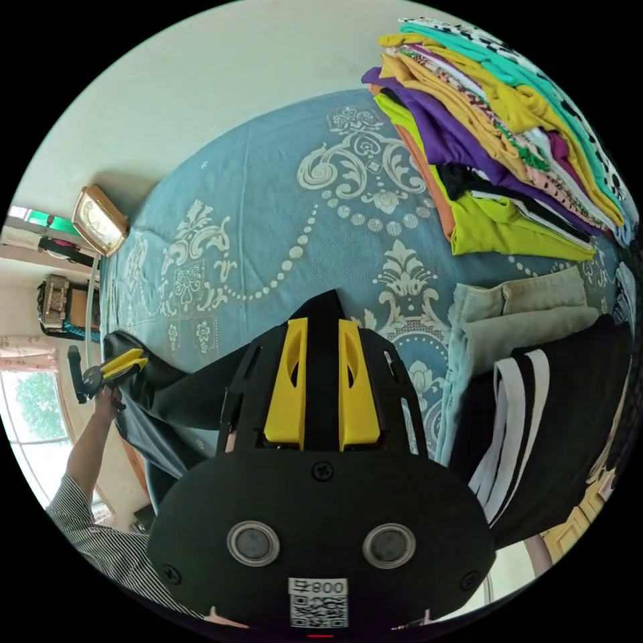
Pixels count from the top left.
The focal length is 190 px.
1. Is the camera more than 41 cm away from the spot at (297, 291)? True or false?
false
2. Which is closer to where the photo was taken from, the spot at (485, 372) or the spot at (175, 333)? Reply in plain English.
The spot at (485, 372) is closest.
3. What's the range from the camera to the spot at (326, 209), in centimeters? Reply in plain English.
The camera is 21.6 cm from the spot at (326, 209).
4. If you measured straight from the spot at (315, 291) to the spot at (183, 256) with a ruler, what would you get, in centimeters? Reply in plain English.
Close to 30.1 cm.
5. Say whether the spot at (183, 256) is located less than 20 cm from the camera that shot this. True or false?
false
